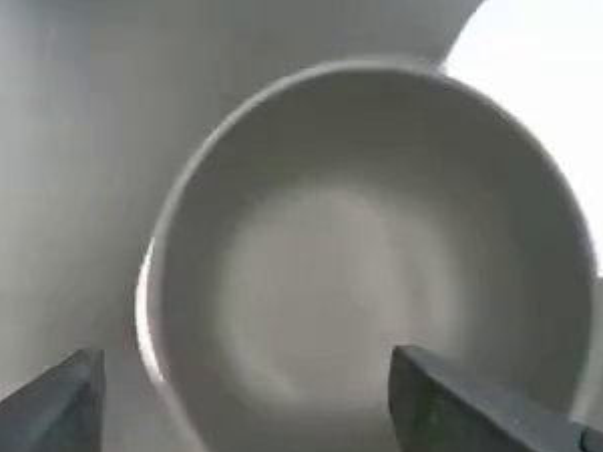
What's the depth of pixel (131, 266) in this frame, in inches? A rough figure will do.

approximately 13 in

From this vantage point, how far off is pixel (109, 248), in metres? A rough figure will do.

approximately 0.32 m

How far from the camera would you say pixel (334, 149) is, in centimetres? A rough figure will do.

approximately 31 cm

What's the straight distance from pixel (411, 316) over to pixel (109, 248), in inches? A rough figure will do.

approximately 6 in

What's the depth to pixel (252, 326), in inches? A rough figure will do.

approximately 13 in

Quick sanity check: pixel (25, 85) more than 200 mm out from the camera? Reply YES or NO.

YES

